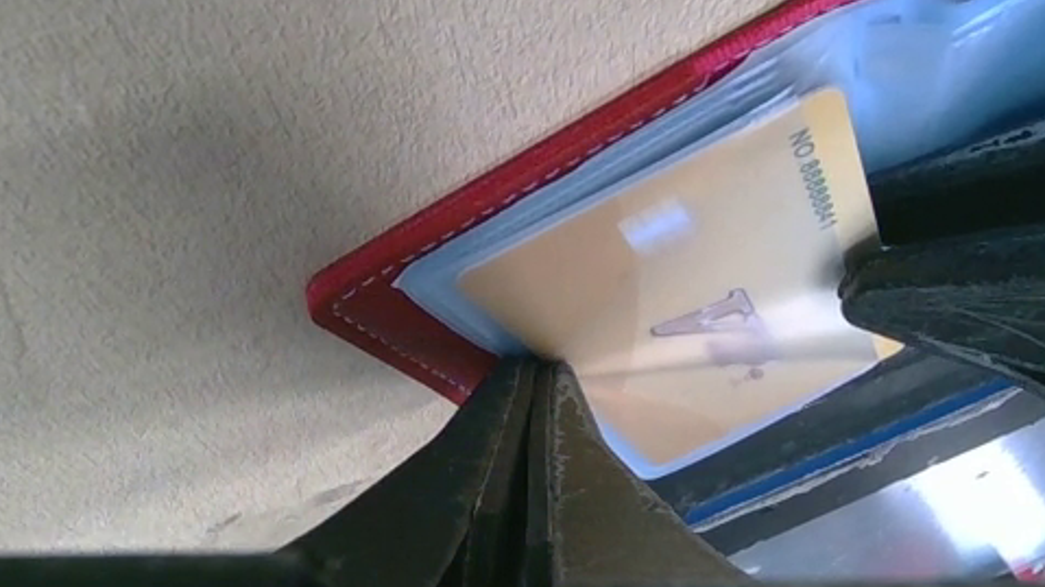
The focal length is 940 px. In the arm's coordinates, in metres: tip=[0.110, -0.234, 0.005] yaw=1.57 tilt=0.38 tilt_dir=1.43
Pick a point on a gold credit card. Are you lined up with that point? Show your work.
Gold credit card: at (670, 276)
Going straight down, the gripper lands at: (520, 343)
Error right in the image ≈ 0.021 m
Error up in the image ≈ 0.020 m
Image right, in the arm's axes = (cos(yaw), sin(yaw)) = (cos(1.57), sin(1.57)) = (0.001, 1.000)
Image up, in the arm's axes = (-sin(yaw), cos(yaw)) = (-1.000, 0.001)
Move = error right * image right + error up * image up = 0.021 * (0.001, 1.000) + 0.020 * (-1.000, 0.001) = (-0.020, 0.021) m
New position = tip + move = (0.110, -0.234) + (-0.020, 0.021) = (0.090, -0.213) m
Length of the move = sqrt((-0.020)^2 + 0.021^2) = 0.029 m
Lined up (within 0.02 m)? 0.029 >= 0.02, so no
